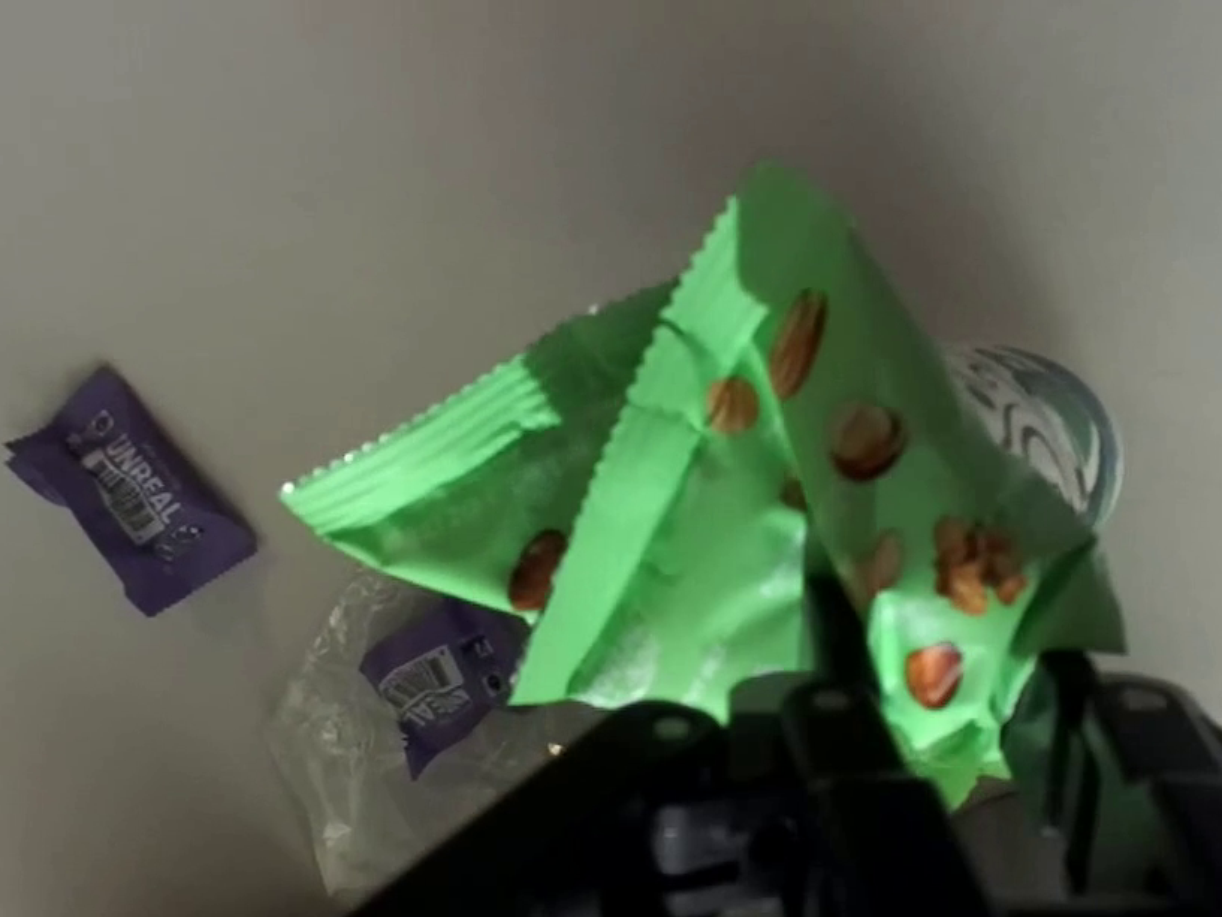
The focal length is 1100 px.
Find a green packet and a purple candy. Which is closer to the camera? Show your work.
Green packet: at (794, 391), depth ≈ 16.0 cm
Purple candy: at (96, 461), depth ≈ 34.9 cm
Comparison: 16.0 < 34.9
Closer to the camera: green packet
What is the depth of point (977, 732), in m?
0.156
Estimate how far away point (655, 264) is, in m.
0.309
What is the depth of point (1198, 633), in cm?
31.7
